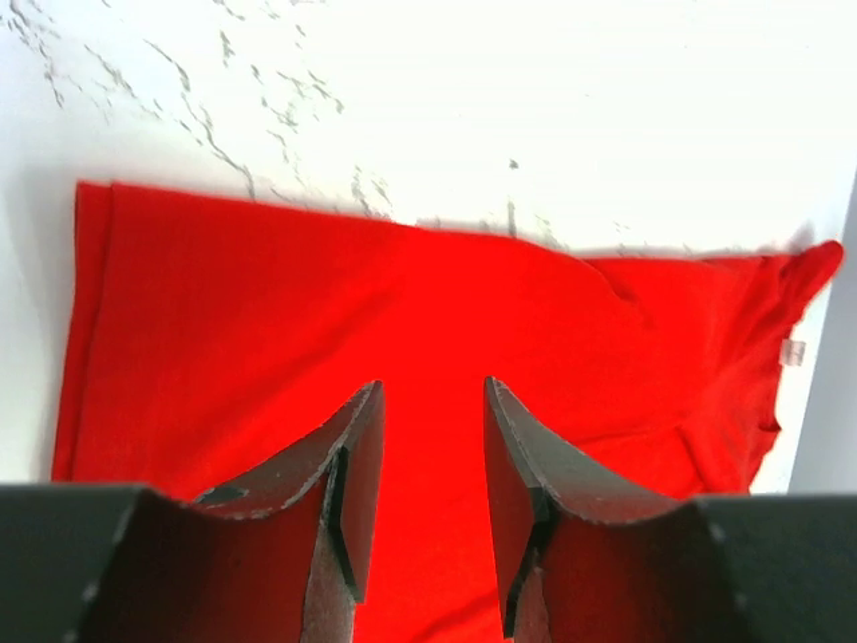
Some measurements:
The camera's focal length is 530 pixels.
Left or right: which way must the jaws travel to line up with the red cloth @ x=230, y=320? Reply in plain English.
With respect to the fingers, the red cloth @ x=230, y=320 is located on the left.
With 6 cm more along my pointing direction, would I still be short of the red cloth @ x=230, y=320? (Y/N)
N
